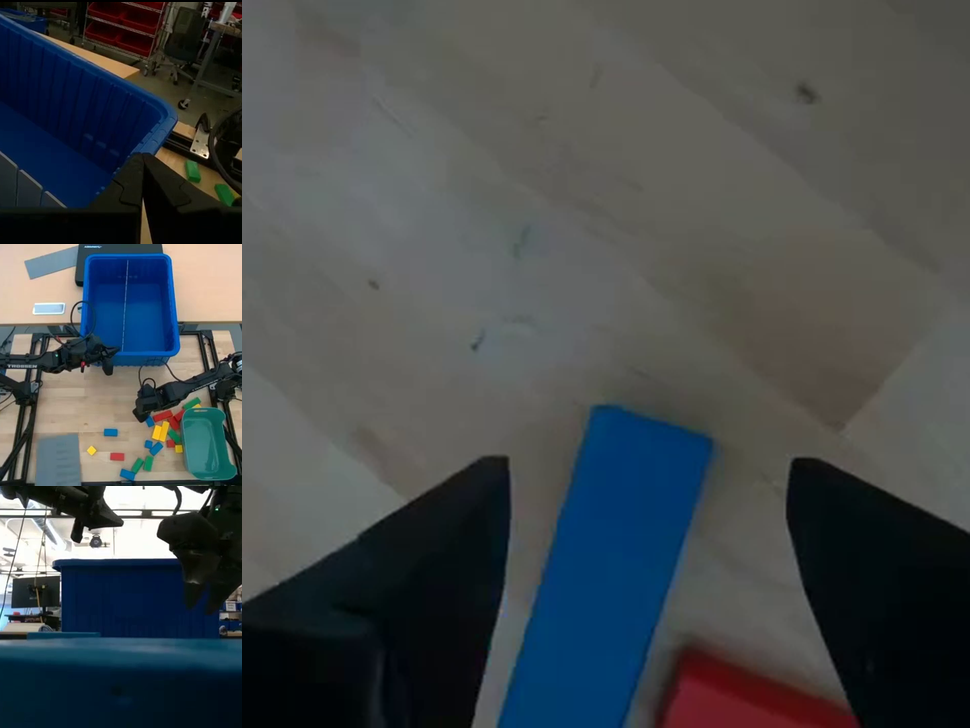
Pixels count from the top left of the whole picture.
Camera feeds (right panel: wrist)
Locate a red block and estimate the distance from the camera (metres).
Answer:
[754,693], 0.153 metres

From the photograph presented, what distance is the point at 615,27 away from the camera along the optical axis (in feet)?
0.533

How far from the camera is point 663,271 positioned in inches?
6.43

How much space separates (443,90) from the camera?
0.169m

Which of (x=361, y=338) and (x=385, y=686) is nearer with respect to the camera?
(x=385, y=686)

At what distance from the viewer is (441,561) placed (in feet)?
0.224

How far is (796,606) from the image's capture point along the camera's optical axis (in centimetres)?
16.3

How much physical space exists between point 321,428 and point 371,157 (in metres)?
0.073

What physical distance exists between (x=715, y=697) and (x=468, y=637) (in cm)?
9.6

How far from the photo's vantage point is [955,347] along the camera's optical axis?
0.156m

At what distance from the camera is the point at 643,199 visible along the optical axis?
0.536 ft

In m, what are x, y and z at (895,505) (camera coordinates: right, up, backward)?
(0.037, -0.018, -0.084)

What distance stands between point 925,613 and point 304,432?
158mm

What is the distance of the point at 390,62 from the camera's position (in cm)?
17.0

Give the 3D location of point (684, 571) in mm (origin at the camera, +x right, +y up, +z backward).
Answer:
(20, -52, -165)

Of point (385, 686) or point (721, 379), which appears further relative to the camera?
point (721, 379)

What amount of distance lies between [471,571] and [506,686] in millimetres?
113

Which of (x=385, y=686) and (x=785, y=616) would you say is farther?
(x=785, y=616)

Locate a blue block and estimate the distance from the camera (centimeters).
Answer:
(600,549), 15.4 centimeters
